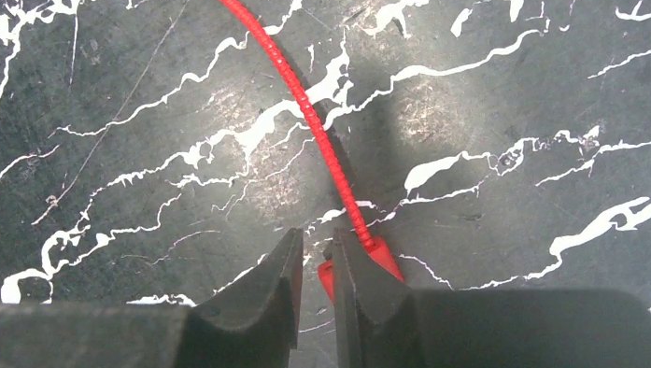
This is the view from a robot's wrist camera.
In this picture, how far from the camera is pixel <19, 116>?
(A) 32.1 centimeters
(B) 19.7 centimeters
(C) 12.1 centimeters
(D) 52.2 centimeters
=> (B) 19.7 centimeters
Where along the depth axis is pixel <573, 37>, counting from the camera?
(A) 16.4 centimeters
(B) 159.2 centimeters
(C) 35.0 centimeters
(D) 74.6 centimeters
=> (A) 16.4 centimeters
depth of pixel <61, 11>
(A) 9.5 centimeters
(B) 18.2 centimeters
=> (B) 18.2 centimeters
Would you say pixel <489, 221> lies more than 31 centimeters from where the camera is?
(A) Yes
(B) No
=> (B) No
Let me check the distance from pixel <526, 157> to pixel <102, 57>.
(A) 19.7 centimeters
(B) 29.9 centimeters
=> (A) 19.7 centimeters
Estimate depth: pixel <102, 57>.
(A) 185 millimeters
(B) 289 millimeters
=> (A) 185 millimeters
